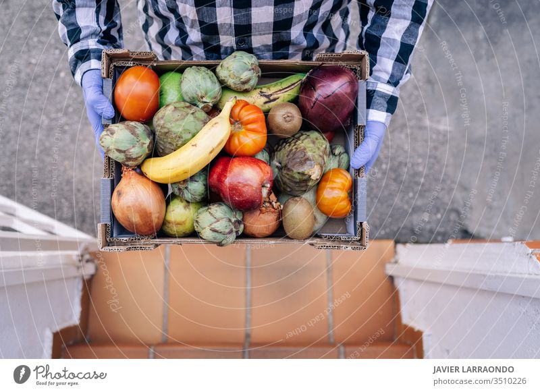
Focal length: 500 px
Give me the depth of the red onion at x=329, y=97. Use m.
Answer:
The red onion at x=329, y=97 sits about 0.713 metres away.
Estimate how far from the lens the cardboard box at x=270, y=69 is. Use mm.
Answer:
The depth is 777 millimetres.
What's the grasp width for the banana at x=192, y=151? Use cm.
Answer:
3.9 centimetres
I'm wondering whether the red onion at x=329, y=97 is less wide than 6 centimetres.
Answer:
no
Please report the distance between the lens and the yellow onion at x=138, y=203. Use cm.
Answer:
Close to 67.4 centimetres.
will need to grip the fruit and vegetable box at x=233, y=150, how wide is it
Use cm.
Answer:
Probably around 37.0 centimetres.
